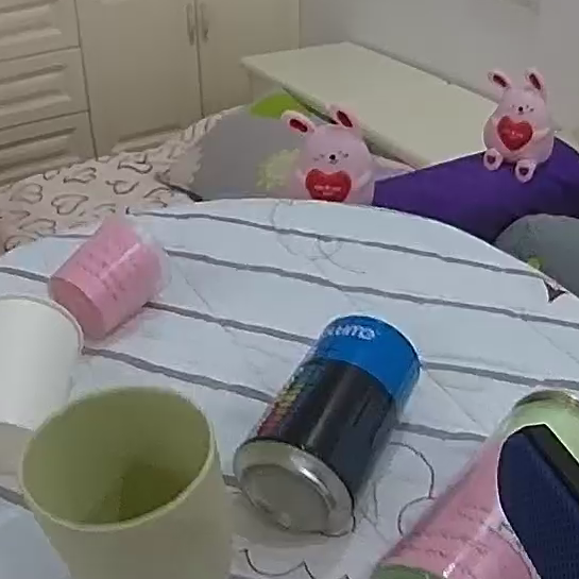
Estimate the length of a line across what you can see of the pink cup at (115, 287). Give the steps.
Real size ≈ 6.3 cm
Edge pixels: (76, 248), (140, 312)
Apparent size = √((140 - 76)² + (312 - 248)²) = 91 px
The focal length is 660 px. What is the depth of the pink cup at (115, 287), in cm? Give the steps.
Depth = focal length · real size / apparent size = 660 · 6.3 / 91 = 45.7 cm
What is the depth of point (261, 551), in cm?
30.1
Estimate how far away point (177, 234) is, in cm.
56.5
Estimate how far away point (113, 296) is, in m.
0.436
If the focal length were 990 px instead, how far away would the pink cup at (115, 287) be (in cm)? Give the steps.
Depth = focal length · real size / apparent size = 990 · 6.3 / 91 = 68.5 cm
